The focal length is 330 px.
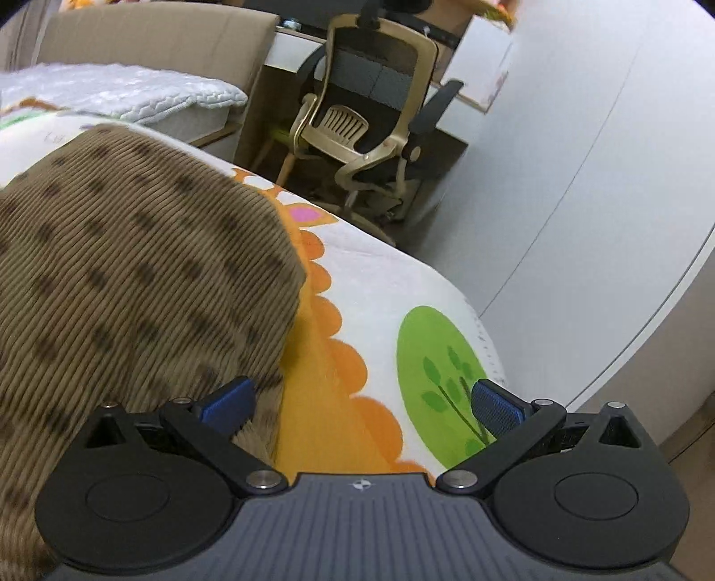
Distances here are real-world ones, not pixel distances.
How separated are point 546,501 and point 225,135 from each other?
54.54 inches

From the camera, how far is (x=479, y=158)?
1121 mm

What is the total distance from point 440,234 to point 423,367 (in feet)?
3.668

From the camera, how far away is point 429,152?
4.602ft

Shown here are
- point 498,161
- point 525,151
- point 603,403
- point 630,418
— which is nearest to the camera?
point 630,418

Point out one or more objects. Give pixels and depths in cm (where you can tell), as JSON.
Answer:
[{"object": "office chair", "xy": [367, 120], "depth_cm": 100.8}, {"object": "garment", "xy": [133, 277]}]

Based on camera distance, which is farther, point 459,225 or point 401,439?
point 459,225

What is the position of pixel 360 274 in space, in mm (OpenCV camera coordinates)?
(-1, -24, 271)

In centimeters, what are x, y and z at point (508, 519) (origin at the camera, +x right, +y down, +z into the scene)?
(2.3, 3.3, 4.1)

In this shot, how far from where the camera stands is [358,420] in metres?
0.154

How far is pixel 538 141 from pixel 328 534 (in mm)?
989

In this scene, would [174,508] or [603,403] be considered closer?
[174,508]

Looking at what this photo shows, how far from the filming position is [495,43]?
1043mm

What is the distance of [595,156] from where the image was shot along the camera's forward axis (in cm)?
52.4

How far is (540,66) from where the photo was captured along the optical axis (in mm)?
802

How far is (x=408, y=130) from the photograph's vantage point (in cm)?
91.0

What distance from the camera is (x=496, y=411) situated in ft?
0.369

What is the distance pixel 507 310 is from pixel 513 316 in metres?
0.030
